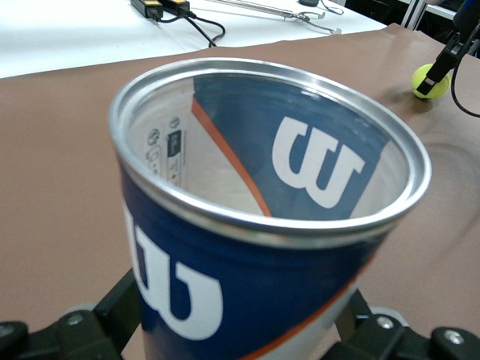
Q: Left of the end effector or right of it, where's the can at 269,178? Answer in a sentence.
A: To grasp the can at 269,178, the jaws have to slide right.
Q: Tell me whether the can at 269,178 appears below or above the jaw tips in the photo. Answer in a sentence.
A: The can at 269,178 appears above the jaw tips in the photo.
